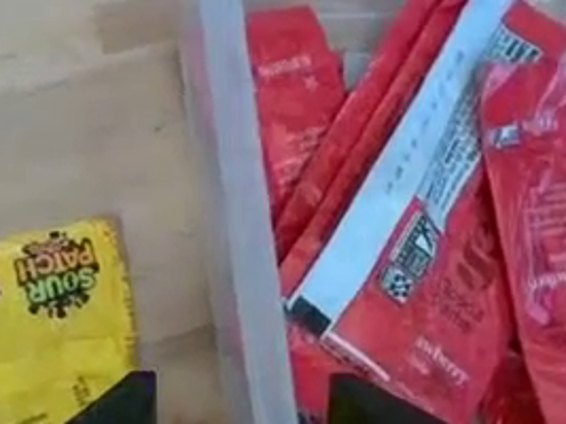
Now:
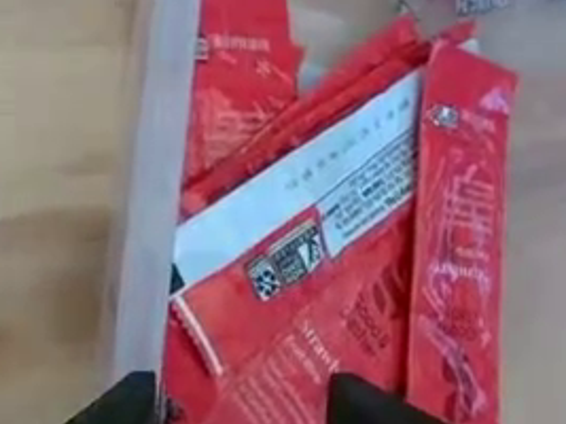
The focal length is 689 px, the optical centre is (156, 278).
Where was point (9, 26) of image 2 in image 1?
[198, 132]
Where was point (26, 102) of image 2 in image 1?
[222, 195]
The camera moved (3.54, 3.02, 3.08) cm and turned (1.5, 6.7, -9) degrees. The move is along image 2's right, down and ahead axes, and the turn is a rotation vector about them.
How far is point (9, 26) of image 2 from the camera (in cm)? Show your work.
Same point in image 1: (198, 132)
Lens distortion: small
Corrected for the turn = (198, 132) rotated by (-1.5, -6.7, 9) degrees = (138, 153)
Disparity in x = 138 - 9 = 129 px
Pixels from centre = 138 - 156 = -18 px
Depth = (focal length * move right - pixels from centre * move ahead) / disparity = (689 * 3.54 - (-18) * 3.08) / 129 = (2439.06 - (-55.44)) / 129 = 2494.5 / 129 = 19.3 cm
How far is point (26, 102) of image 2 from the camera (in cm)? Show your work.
Same point in image 1: (222, 195)
Lens distortion: small
Corrected for the turn = (222, 195) rotated by (-1.5, -6.7, 9) degrees = (152, 219)
Disparity in x = 152 - 26 = 126 px
Pixels from centre = 152 - 156 = -4 px
Depth = (focal length * move right - pixels from centre * move ahead) / disparity = (689 * 3.54 - (-4) * 3.08) / 126 = (2439.06 - (-12.32)) / 126 = 2451.38 / 126 = 19.5 cm
